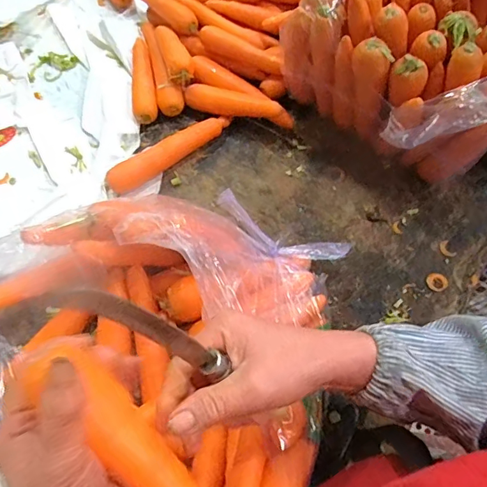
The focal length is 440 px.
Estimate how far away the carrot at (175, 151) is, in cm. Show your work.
Edge pixels: (106, 187), (228, 119)
True span ~ 19.2 cm
Span in pixels = sqrt((228 - 106)**2 + (187 - 119)**2) = 140 px
Depth = focal length * true span / span in pixels = 440 * 19.2 / 140 = 60.3 cm
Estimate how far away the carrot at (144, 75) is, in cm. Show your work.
Edge pixels: (137, 37), (148, 124)
True span ~ 13.0 cm
Span in pixels = sqrt((148 - 137)**2 + (124 - 37)**2) = 88 px
Depth = focal length * true span / span in pixels = 440 * 13.0 / 88 = 65.0 cm
